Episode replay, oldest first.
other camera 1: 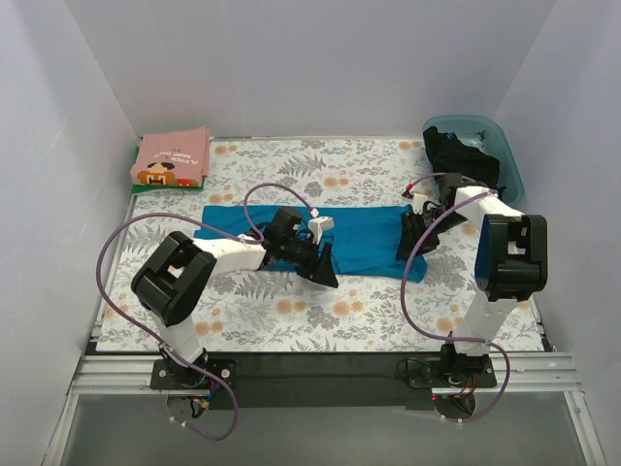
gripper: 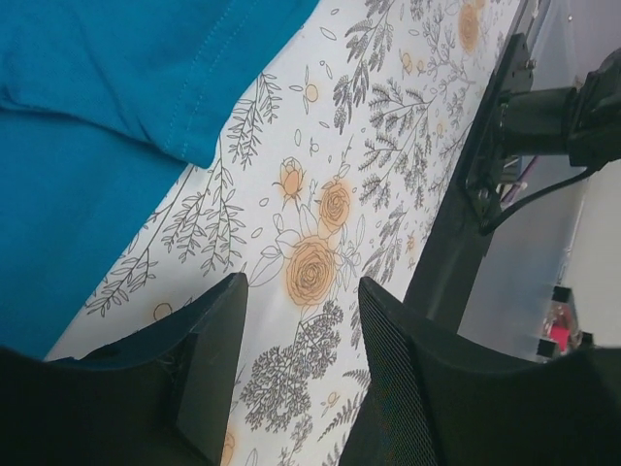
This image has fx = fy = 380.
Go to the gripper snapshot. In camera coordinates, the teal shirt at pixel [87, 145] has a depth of 11 centimeters.
